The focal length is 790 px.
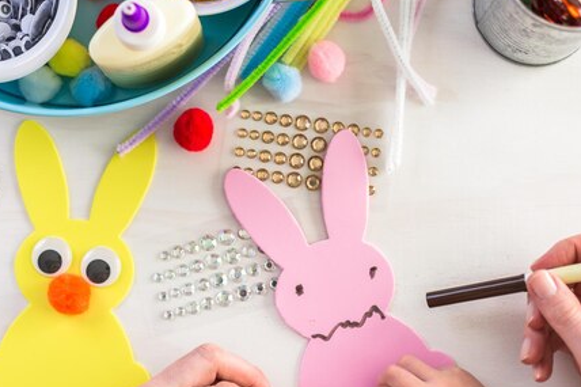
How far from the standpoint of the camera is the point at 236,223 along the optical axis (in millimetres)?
648

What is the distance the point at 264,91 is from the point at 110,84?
13 cm

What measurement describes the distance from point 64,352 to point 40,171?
15cm

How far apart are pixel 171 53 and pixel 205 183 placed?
0.42 feet

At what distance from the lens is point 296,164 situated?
65 cm

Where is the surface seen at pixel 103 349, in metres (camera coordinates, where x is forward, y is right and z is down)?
(0.63, -0.15, 0.13)

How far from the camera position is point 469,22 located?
2.16 feet

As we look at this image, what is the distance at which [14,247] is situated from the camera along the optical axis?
2.10ft

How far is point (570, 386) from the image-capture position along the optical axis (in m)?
0.64

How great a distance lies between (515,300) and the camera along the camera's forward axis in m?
0.65

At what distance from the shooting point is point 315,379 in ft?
2.07

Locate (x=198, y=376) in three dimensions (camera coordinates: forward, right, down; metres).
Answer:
(0.58, -0.07, 0.13)

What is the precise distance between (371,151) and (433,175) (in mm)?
55

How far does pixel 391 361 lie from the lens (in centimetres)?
64

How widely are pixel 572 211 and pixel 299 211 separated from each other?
0.22 m

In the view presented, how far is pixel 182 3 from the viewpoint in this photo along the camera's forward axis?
1.80 ft

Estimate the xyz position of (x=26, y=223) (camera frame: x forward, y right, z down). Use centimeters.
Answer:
(64, -22, 2)

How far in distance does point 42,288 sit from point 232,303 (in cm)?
16
